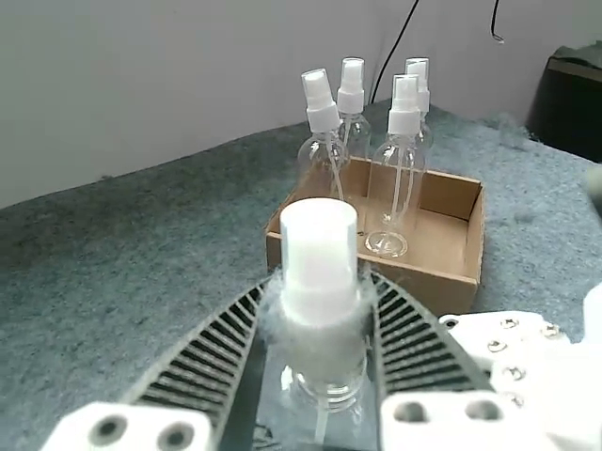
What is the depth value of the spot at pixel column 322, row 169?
32.1 cm
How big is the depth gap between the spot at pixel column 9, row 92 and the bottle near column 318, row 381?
24.0 cm
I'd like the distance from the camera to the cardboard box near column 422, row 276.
28.6 cm
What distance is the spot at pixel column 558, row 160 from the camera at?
53.3 cm
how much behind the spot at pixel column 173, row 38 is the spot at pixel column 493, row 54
39.3 cm
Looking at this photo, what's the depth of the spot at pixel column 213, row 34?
45.5 cm
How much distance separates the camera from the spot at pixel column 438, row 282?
28.4 cm
